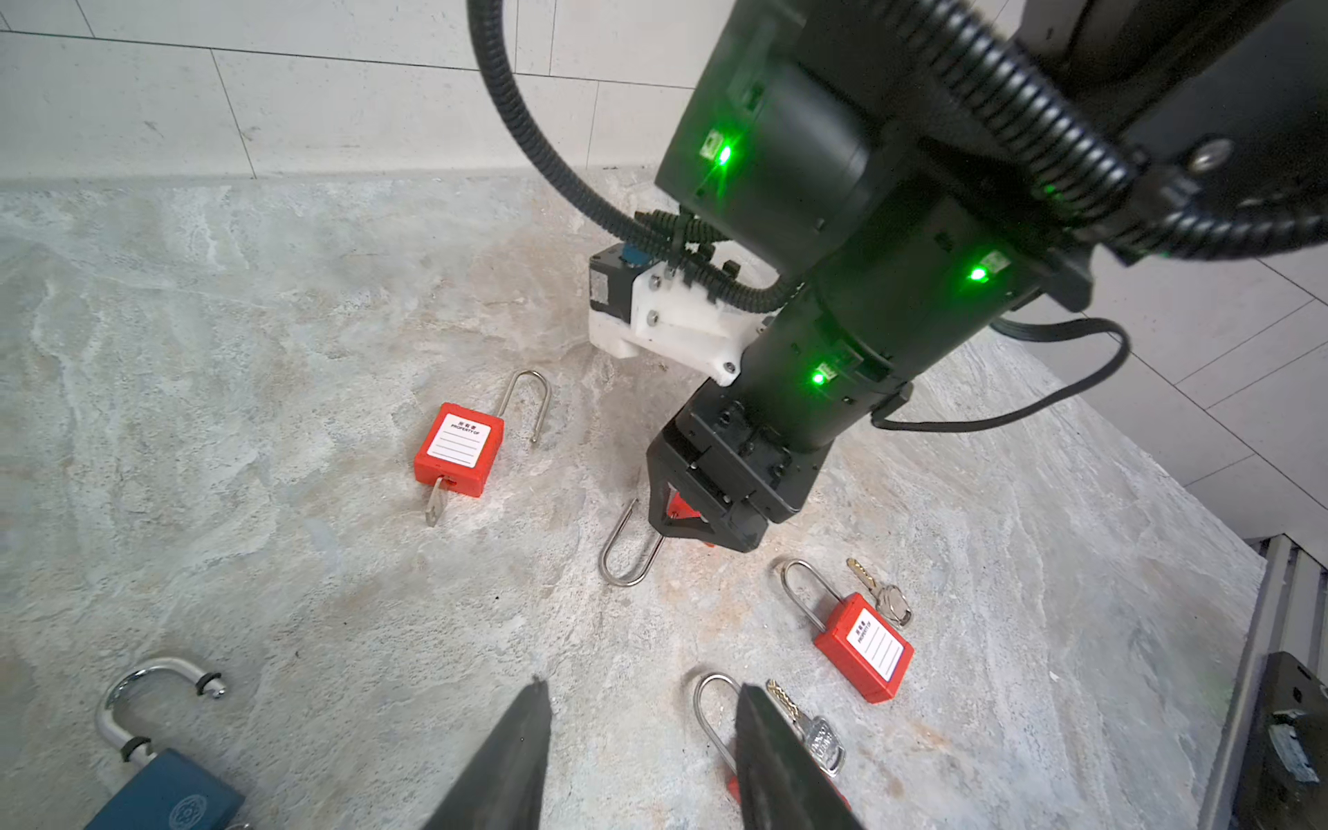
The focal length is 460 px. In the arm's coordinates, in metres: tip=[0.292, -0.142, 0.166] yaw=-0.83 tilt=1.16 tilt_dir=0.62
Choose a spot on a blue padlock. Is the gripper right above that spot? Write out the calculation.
Blue padlock: at (173, 797)
Going straight down, the gripper lands at: (545, 786)
Error right in the picture ≈ -0.137 m
Error up in the picture ≈ -0.006 m
Picture right, in the arm's axes = (cos(yaw), sin(yaw)) = (cos(-0.83), sin(-0.83)) = (0.675, -0.738)
Picture up, in the arm's axes = (-sin(yaw), cos(yaw)) = (0.738, 0.675)
Move = error right × picture right + error up × picture up = -0.137 × (0.675, -0.738) + (-0.006) × (0.738, 0.675) = (-0.097, 0.097) m
New position = tip + move = (0.292, -0.142) + (-0.097, 0.097) = (0.195, -0.045) m
Distance to move = √((-0.097)² + 0.097²) = 0.137 m
Lined up (within 0.02 m)? 0.137 ≥ 0.02, so no
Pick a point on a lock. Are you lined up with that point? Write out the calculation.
Lock: at (864, 647)
Going straight down, the gripper lands at: (545, 786)
Error right in the picture ≈ 0.180 m
Error up in the picture ≈ 0.064 m
Picture right, in the arm's axes = (cos(yaw), sin(yaw)) = (cos(-0.83), sin(-0.83)) = (0.675, -0.738)
Picture up, in the arm's axes = (-sin(yaw), cos(yaw)) = (0.738, 0.675)
Move = error right × picture right + error up × picture up = 0.180 × (0.675, -0.738) + 0.064 × (0.738, 0.675) = (0.169, -0.090) m
New position = tip + move = (0.292, -0.142) + (0.169, -0.090) = (0.461, -0.232) m
Distance to move = √(0.169² + (-0.090)²) = 0.191 m
Lined up (within 0.02 m)? 0.191 ≥ 0.02, so no
